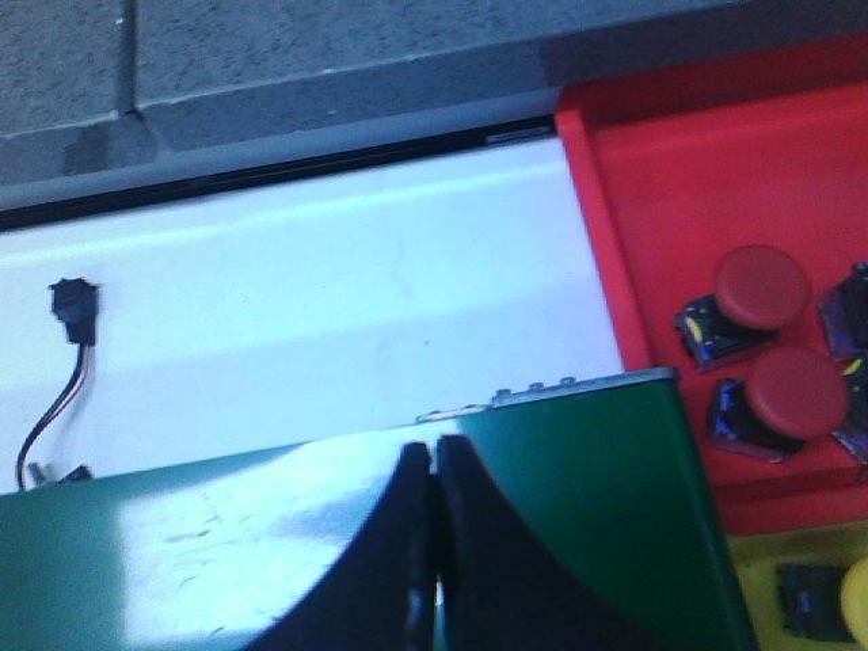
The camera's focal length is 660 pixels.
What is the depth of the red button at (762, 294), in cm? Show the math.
Real span ≈ 3.5 cm
Edge pixels: (762, 246), (762, 328)
Span in pixels = 328 − 246 = 82 px
Distance = focal length × real span / span in pixels = 660 × 3.5 / 82 = 28.2 cm
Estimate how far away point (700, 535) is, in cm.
25.0
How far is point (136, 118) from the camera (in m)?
0.325
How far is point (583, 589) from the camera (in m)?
0.071
